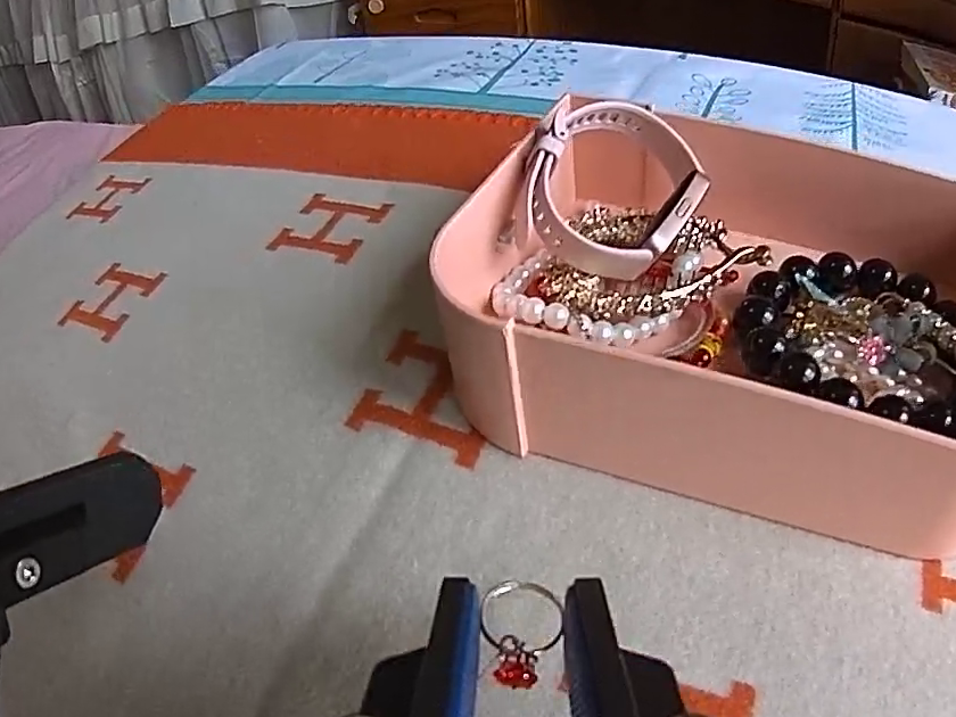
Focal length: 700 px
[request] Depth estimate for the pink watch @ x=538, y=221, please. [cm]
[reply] It's 21.1 centimeters away.
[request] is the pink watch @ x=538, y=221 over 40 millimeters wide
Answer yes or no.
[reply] yes
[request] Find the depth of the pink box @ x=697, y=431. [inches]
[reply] It's roughly 6.4 inches from the lens.
